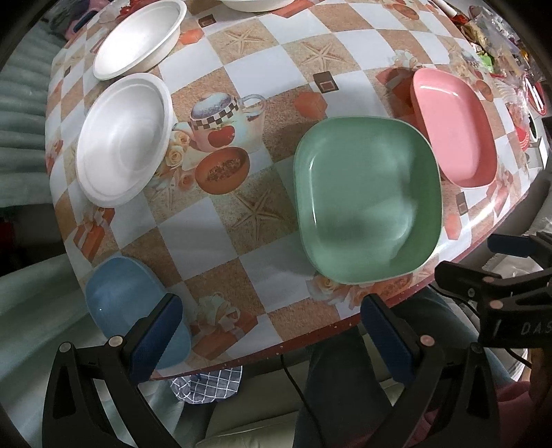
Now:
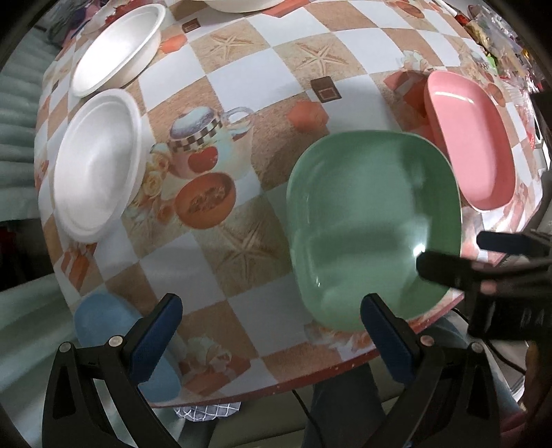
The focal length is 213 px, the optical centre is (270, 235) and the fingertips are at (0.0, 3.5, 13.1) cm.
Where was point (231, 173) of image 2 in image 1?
[245, 147]
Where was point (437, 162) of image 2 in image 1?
[420, 145]
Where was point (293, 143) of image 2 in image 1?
[298, 125]
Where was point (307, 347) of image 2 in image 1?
[309, 303]
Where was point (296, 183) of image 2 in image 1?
[300, 156]
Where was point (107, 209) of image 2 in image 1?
[131, 178]
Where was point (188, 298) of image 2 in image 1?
[202, 259]
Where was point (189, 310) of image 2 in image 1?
[202, 270]
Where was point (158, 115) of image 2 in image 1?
[179, 98]
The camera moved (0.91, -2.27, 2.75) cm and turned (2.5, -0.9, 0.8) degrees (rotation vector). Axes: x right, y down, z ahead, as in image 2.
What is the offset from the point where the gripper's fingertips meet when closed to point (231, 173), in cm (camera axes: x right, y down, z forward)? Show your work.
In image 1: (245, 147)
Lens distortion: small
Without the rotation = (245, 147) rotated by (-2.5, 0.9, -0.8) degrees = (248, 158)
Parallax in x = 248 - 231 = 17 px
Pixels from centre = 248 - 270 = -22 px
Depth = (focal length * move right - pixels from centre * move ahead) / parallax = (213 * 0.91 - (-22) * 2.75) / 17 = (193.83 - (-60.5)) / 17 = 254.33 / 17 = 15.0 cm
Right of the camera ~ -2.8 cm
Down from the camera ~ -4.6 cm
Offset = (right, down, depth) - fingertips = (-2.8, -4.6, 15.0) - (0.0, 3.5, 13.1) = (-2.8, -8.1, 1.9) cm
Is that point where the fingertips would close? no
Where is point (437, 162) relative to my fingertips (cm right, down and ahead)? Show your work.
In image 1: (420, 145)
Lens distortion: too large to triangulate
Estimated depth ~ 12.2 cm
Right of the camera ~ 13.2 cm
Down from the camera ~ -5.8 cm
Offset = (right, down, depth) - fingertips = (13.2, -5.8, 12.2) - (0.0, 3.5, 13.1) = (13.2, -9.3, -0.9) cm
Is that point where the fingertips would close? no
